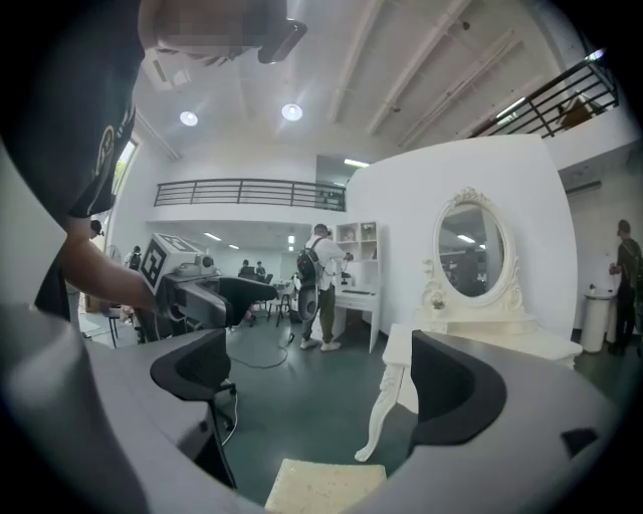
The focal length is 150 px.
Operator: Guess how far the spot at x=388, y=147 is from the lens.
(1) 2.90 m (2) 5.15 m (3) 9.14 m
Robot: 1
Operator: the depth at the spot at x=355, y=158?
(1) 4.48 m (2) 2.82 m
Robot: 2
Operator: If I'm looking through this camera, how far away is the spot at x=359, y=150?
(1) 5.85 m (2) 2.83 m
Robot: 2
Operator: Depth reading at the spot at x=333, y=142?
(1) 2.78 m (2) 1.66 m
Robot: 1
Operator: Does the spot at x=459, y=203 or the spot at x=342, y=145 sit farther from the camera?
(1) the spot at x=342, y=145 (2) the spot at x=459, y=203
Robot: 1
Operator: Give me the range from the camera to the spot at x=348, y=152.
(1) 12.98 m (2) 6.05 m (3) 2.82 m (4) 27.88 m
Robot: 3
Operator: Could you work out the distance between the spot at x=355, y=158 and the spot at x=388, y=147?
(1) 0.97 m (2) 1.79 m (3) 0.53 m (4) 3.28 m
Robot: 1
